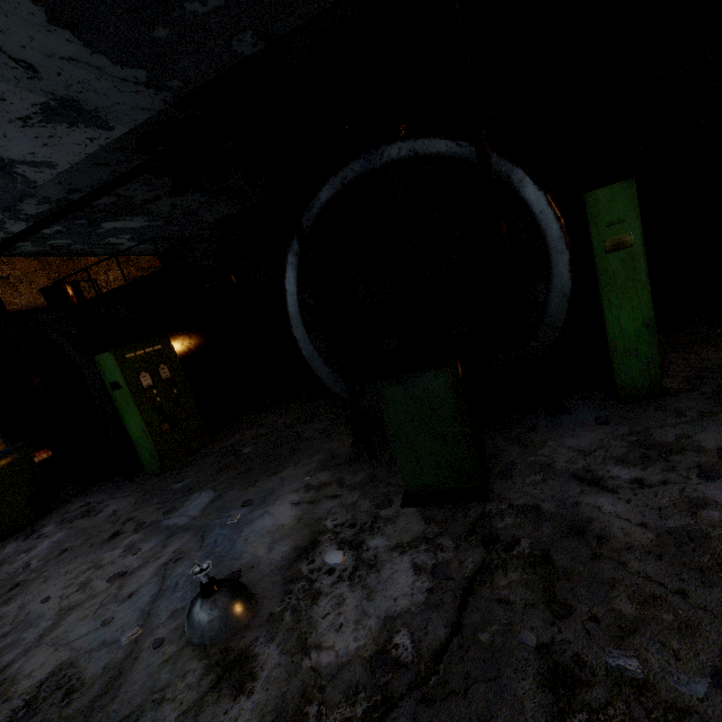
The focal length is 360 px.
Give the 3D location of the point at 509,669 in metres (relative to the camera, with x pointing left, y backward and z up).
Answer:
(-0.82, -2.00, -1.71)

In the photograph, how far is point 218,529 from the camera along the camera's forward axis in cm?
432

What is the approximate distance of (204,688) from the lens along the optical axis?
7.96 feet

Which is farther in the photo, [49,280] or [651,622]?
[49,280]

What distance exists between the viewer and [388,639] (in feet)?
7.79

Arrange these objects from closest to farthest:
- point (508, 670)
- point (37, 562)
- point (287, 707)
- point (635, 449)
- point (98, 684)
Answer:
point (508, 670) → point (287, 707) → point (98, 684) → point (635, 449) → point (37, 562)

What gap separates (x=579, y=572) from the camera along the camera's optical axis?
2420 millimetres

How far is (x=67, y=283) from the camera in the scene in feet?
25.8

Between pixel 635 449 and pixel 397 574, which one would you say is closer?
pixel 397 574

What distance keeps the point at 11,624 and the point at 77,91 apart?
26.4 feet

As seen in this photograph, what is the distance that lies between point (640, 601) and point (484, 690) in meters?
1.06

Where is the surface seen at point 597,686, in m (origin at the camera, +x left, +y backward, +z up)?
(-1.18, -1.81, -1.63)

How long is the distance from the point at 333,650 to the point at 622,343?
4.18 metres

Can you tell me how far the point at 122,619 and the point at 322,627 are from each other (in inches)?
82.1

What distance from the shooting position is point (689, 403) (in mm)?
3902

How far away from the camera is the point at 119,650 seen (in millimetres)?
2975

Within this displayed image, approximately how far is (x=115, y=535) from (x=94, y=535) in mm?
500

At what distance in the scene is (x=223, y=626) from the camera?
2.75m

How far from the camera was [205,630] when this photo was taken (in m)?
2.75

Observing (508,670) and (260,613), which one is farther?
(260,613)

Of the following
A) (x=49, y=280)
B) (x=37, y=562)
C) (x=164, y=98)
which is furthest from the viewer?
(x=49, y=280)

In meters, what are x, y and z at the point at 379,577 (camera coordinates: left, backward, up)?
(-0.15, -2.89, -1.73)

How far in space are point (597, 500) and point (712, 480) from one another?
826mm
